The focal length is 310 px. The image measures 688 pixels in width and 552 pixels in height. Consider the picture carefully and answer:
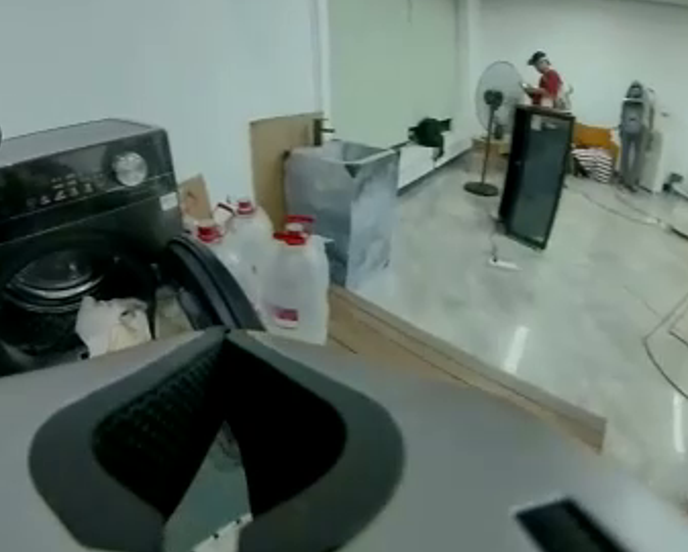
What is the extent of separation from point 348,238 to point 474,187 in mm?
2652

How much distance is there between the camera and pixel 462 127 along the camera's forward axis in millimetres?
4805

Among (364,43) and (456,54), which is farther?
(456,54)

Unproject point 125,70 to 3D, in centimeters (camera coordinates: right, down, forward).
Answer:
(-84.4, -81.0, 84.2)

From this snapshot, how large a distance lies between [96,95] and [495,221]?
3236mm

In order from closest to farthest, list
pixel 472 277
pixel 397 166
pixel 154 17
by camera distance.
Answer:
1. pixel 154 17
2. pixel 397 166
3. pixel 472 277

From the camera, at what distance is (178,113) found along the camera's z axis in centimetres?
113.4

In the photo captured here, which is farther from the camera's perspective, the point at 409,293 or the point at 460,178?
the point at 460,178

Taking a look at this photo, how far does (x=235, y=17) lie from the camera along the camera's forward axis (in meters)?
1.133

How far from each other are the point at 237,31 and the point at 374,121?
1866 mm

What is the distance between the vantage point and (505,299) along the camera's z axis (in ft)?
6.672

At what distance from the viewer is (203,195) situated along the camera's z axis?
54.59 inches

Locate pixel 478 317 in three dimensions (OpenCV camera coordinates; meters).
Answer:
(0.767, 0.254, 1.883)

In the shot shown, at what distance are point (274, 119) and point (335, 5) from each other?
1.230 m

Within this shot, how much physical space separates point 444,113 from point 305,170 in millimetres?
3589

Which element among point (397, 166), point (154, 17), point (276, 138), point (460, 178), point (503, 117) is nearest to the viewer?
point (154, 17)

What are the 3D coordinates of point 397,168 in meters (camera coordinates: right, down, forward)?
(0.345, -0.628, 1.880)

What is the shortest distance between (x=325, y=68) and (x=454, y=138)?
3.145m

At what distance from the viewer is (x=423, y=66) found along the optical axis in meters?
3.341

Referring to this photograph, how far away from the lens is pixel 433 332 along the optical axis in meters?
1.768

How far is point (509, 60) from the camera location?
4.244 metres

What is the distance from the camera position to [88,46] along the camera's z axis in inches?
26.53

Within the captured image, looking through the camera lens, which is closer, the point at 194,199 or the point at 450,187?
the point at 194,199
